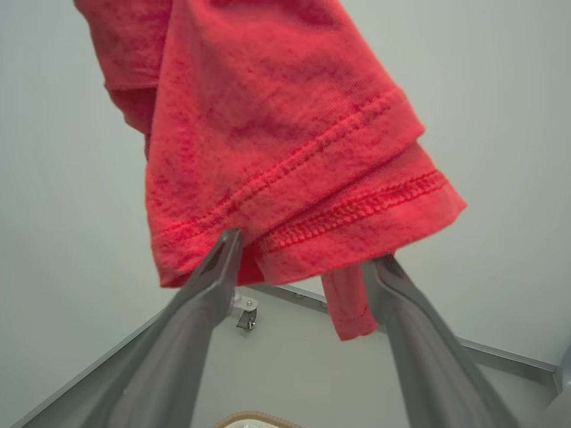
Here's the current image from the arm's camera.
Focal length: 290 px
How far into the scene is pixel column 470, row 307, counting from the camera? Approximately 0.638 m.
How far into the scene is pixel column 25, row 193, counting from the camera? Approximately 0.489 m.
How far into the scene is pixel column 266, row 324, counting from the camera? Approximately 0.850 m.
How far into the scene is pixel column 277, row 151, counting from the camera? Approximately 0.116 m.
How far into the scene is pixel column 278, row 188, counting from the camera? Approximately 0.113 m.
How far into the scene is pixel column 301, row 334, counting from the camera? Approximately 0.812 m.
